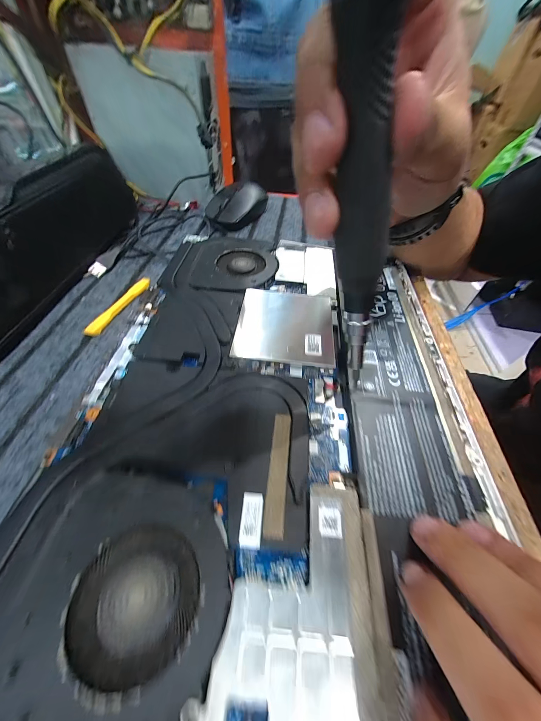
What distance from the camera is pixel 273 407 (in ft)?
0.513

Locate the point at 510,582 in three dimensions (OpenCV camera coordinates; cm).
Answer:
(7.4, 6.9, 7.8)

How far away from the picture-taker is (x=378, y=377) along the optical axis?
17.5 cm

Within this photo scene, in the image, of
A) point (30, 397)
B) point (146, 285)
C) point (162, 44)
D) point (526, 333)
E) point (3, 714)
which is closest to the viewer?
point (3, 714)

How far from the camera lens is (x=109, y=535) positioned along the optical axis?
0.369 ft

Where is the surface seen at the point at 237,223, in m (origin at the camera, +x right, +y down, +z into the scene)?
(-0.043, -0.179, 0.330)

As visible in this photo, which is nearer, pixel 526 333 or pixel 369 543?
pixel 369 543

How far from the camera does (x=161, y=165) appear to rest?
13.62 inches

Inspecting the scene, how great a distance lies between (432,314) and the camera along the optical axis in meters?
0.263

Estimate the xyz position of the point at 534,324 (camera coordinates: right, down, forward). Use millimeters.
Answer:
(1280, -177, 1229)

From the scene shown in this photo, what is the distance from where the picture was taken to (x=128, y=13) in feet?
0.942

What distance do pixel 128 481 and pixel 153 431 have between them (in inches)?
1.03

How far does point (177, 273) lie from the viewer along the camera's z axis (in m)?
0.238

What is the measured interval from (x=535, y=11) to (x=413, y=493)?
8.151 ft

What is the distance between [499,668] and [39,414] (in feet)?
0.796

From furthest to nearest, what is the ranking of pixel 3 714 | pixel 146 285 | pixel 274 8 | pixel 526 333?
pixel 526 333
pixel 274 8
pixel 146 285
pixel 3 714

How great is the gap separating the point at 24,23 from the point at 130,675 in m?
0.506

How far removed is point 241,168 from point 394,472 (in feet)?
2.094

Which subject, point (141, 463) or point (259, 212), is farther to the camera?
point (259, 212)

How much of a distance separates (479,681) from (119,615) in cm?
11.8

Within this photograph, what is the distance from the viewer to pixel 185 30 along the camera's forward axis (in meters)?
0.282

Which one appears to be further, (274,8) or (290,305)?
(274,8)

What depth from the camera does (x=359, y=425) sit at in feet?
0.502
